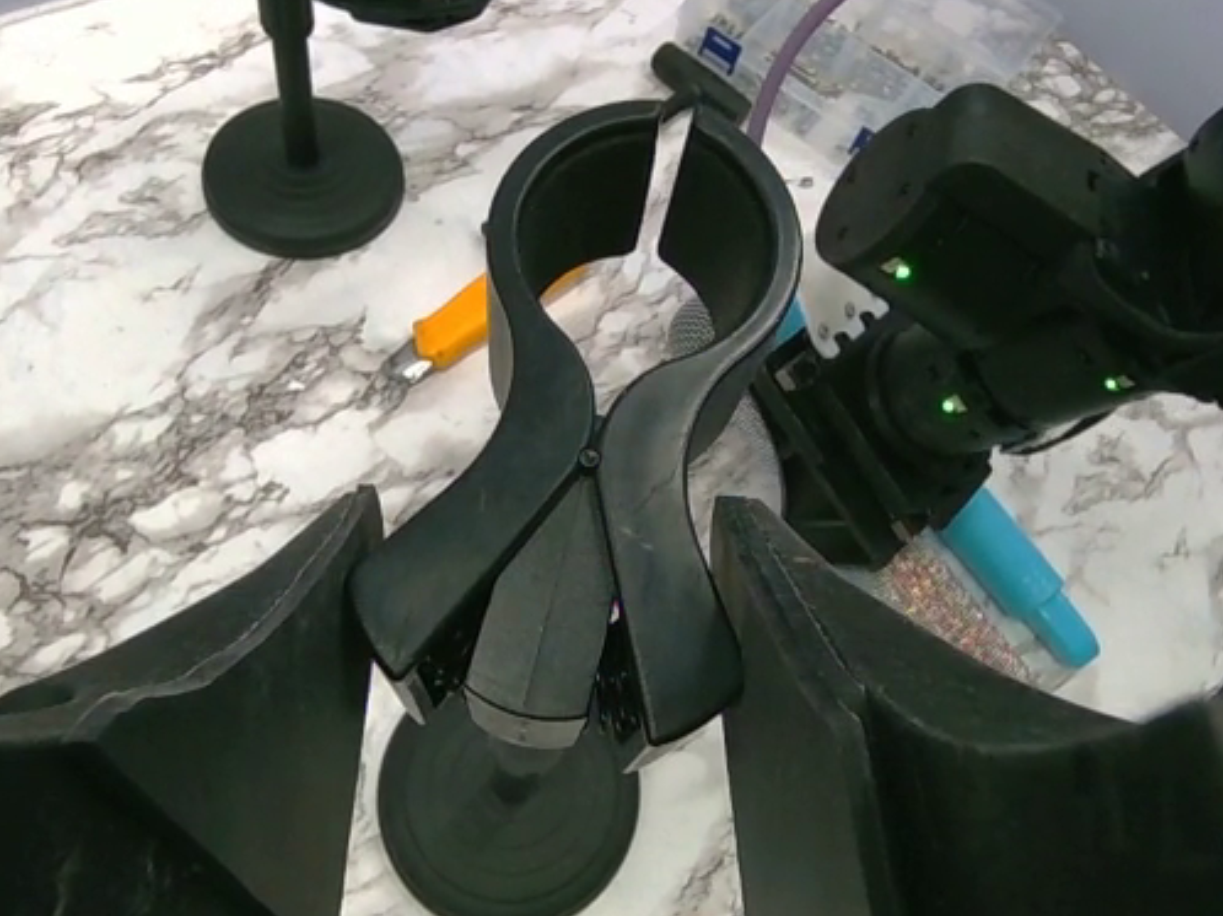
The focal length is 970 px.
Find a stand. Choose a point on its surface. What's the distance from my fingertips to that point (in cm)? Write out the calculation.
Where the fingertips would meet: at (564, 523), depth ≈ 14.9 cm
Stand: at (504, 833), depth ≈ 39.1 cm
Forward = object depth − fingertip depth = 39.1 − 14.9 = 24.2 cm
Right of the fingertips ≈ -3.5 cm
Down from the fingertips ≈ 15.7 cm
Straight-line distance = √(forward² + right² + down²) = √(24.2² + (-3.5)² + 15.7²) = 29.1 cm
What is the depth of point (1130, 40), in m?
0.74
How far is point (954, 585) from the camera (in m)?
0.47
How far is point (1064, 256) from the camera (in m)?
0.28
